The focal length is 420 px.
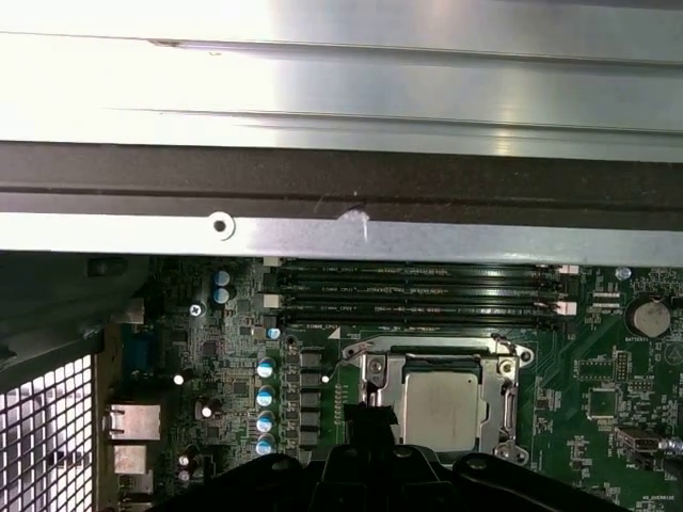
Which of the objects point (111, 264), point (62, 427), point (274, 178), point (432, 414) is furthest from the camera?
point (432, 414)

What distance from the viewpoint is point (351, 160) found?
71 millimetres

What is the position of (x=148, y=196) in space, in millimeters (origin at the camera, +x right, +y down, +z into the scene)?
(-33, -11, 72)

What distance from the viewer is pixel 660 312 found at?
22.3cm

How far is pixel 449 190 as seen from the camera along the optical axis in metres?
0.07

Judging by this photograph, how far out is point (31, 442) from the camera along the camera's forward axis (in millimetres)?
147

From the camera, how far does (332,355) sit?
22.4cm

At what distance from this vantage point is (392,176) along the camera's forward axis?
72 millimetres

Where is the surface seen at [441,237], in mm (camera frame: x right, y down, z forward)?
(17, -4, 74)

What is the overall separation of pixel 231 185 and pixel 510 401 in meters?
0.20

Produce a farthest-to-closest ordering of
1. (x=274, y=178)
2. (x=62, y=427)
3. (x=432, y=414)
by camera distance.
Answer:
(x=432, y=414), (x=62, y=427), (x=274, y=178)

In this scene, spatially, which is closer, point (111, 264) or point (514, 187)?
point (514, 187)

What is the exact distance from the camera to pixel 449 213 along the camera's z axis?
74mm

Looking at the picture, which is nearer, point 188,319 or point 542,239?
point 542,239

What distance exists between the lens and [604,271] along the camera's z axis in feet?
0.75

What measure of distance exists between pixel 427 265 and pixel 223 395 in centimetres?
12.8

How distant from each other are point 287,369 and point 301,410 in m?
0.02

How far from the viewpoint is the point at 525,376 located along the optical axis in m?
0.23

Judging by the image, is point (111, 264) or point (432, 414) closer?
point (111, 264)

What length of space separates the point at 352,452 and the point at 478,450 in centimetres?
13.9

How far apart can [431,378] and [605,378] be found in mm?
99

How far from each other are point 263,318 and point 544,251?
15.2 centimetres

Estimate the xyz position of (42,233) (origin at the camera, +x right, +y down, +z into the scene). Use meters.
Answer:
(-0.052, -0.005, 0.072)
